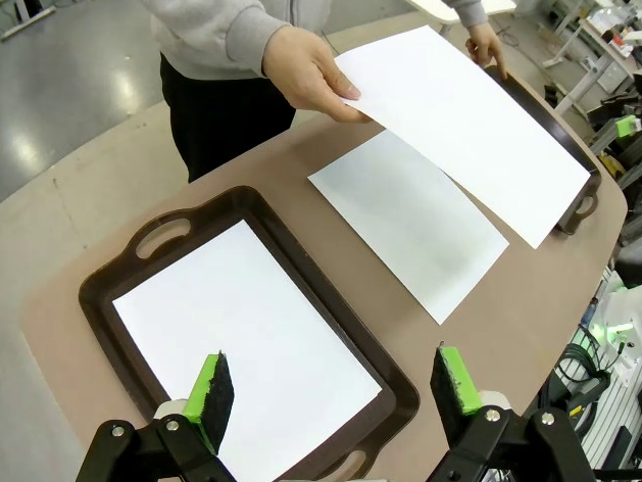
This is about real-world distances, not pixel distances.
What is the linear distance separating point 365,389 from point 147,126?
1.618m

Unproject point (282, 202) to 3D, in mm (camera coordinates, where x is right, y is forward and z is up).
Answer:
(-57, 534, 56)

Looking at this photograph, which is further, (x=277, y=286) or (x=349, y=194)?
(x=349, y=194)

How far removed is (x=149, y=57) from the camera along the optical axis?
178.8 centimetres

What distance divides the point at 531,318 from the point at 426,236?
23.3 centimetres

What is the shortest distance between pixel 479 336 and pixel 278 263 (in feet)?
1.041

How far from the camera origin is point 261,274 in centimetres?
48.1

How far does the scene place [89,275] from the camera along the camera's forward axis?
1.427ft

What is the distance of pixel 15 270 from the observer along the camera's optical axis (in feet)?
3.842

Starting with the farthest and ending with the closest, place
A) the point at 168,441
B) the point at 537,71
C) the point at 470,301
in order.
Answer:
the point at 537,71 → the point at 470,301 → the point at 168,441

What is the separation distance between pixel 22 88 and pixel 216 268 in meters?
2.187

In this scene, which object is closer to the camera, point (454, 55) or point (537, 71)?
point (454, 55)

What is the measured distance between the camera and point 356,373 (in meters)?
0.451

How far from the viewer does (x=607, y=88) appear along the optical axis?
275.8cm

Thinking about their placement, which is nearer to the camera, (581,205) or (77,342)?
(77,342)

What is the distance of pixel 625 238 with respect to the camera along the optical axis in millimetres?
1702

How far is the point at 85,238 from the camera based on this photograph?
4.257ft

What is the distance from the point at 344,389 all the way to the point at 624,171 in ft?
8.833

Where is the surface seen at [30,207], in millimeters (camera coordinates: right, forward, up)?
(-1310, 1289, 153)

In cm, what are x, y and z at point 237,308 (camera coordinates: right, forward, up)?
(-10.7, 45.6, -8.6)

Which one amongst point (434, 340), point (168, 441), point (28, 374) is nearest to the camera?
point (168, 441)

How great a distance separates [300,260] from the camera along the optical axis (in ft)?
1.594
